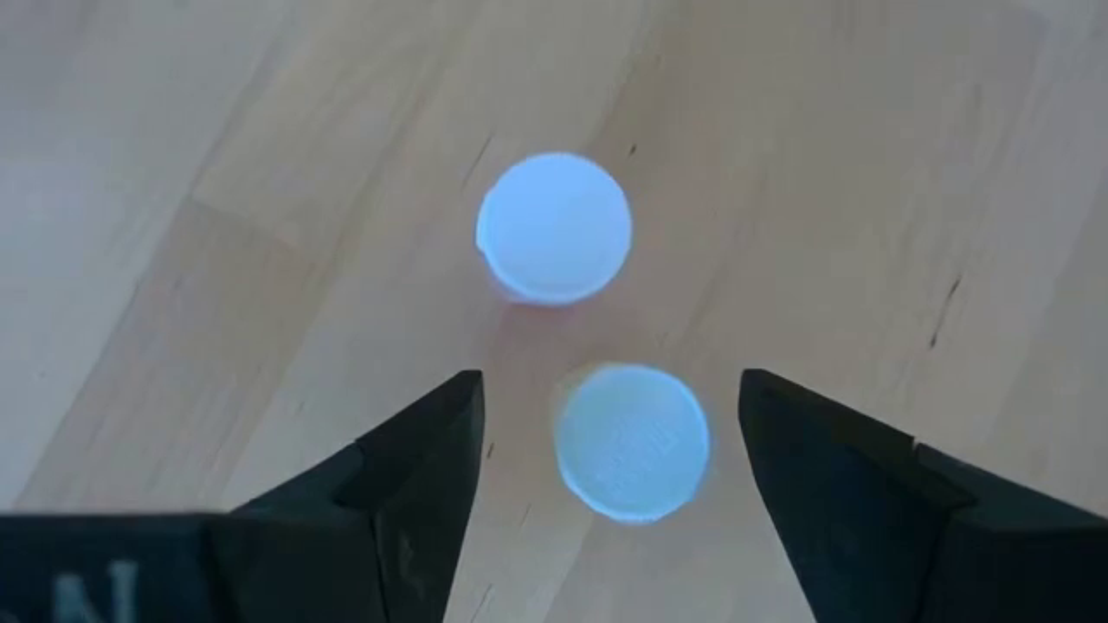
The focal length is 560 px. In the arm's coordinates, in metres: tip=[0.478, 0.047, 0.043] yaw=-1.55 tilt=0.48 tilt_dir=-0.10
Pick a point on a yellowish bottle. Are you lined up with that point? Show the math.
Yellowish bottle: at (632, 440)
Spot straight below the gripper: (608, 402)
Offset right in the picture ~ 0.001 m
Offset up in the picture ~ -0.006 m
Picture right, in the arm's axes = (cos(yaw), sin(yaw)) = (cos(-1.55), sin(-1.55)) = (0.021, -1.000)
Picture up, in the arm's axes = (-sin(yaw), cos(yaw)) = (1.000, 0.021)
Move = offset right * picture right + offset up * picture up = 0.001 * (0.021, -1.000) + (-0.006) * (1.000, 0.021) = (-0.006, -0.001) m
Target = tip + move = (0.478, 0.047) + (-0.006, -0.001) = (0.472, 0.046) m
Distance to move = sqrt((-0.006)**2 + (-0.001)**2) = 0.006 m
Lined up (within 0.02 m)? 0.006 < 0.02, so yes
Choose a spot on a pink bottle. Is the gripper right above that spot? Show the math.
Pink bottle: at (554, 229)
Spot straight below the gripper: (608, 402)
Offset right in the picture ~ -0.012 m
Offset up in the picture ~ 0.029 m
Picture right, in the arm's axes = (cos(yaw), sin(yaw)) = (cos(-1.55), sin(-1.55)) = (0.021, -1.000)
Picture up, in the arm's axes = (-sin(yaw), cos(yaw)) = (1.000, 0.021)
Move = offset right * picture right + offset up * picture up = -0.012 * (0.021, -1.000) + 0.029 * (1.000, 0.021) = (0.029, 0.013) m
Target = tip + move = (0.478, 0.047) + (0.029, 0.013) = (0.507, 0.060) m
Distance to move = sqrt(0.029**2 + 0.013**2) = 0.032 m
Lined up (within 0.02 m)? 0.032 >= 0.02, so no
